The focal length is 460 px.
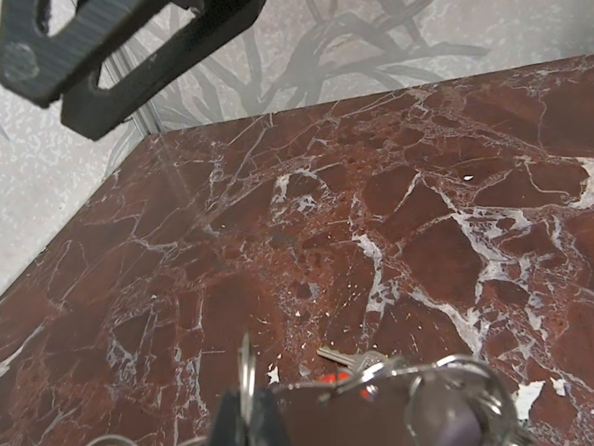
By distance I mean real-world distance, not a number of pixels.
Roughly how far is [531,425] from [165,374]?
253mm

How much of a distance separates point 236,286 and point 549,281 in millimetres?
245

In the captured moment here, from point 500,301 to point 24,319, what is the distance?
46.9 centimetres

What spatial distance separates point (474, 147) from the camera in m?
0.47

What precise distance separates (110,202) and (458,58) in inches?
20.59

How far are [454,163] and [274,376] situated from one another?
0.845 feet

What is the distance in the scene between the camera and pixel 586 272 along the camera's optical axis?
1.103ft

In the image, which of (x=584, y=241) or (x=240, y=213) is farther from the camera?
(x=240, y=213)

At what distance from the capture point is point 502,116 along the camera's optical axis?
49.4 cm

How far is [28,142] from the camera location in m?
0.63

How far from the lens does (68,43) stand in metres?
0.10

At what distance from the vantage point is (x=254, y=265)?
0.44 meters

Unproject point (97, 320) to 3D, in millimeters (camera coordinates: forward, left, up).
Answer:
(454, 200, -89)

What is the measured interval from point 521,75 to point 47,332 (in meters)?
0.58

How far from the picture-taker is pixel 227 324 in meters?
0.40

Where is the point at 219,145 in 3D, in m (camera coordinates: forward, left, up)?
(0.662, 0.118, 0.109)

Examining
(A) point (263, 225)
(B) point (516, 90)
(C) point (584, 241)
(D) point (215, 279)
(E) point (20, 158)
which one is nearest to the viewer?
(C) point (584, 241)

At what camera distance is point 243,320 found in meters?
0.40

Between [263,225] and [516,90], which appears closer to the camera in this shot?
[263,225]

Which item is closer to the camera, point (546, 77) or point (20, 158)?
point (546, 77)

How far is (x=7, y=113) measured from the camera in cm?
59.4

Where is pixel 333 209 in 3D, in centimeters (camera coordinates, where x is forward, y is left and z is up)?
(46.7, -3.4, 1.5)

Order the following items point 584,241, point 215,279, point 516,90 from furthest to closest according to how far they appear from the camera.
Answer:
point 516,90 → point 215,279 → point 584,241
